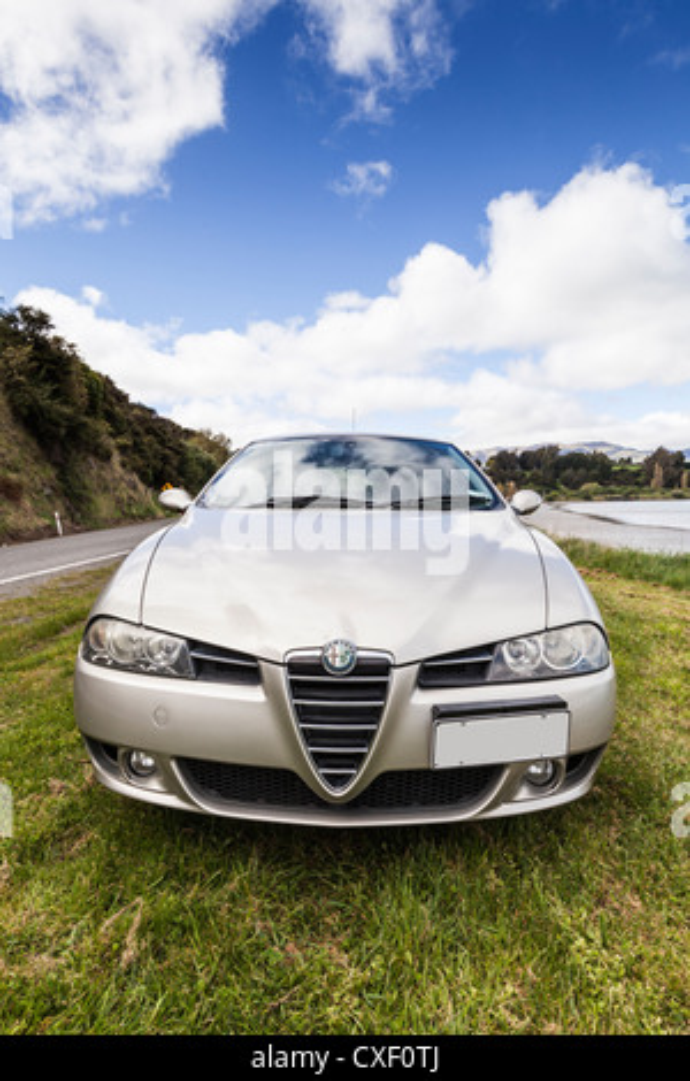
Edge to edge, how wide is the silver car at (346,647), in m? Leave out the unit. 1.6
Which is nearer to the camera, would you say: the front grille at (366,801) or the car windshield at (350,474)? front grille
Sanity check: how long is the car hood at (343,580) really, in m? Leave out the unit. 1.3
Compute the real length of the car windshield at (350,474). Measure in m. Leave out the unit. 1.3
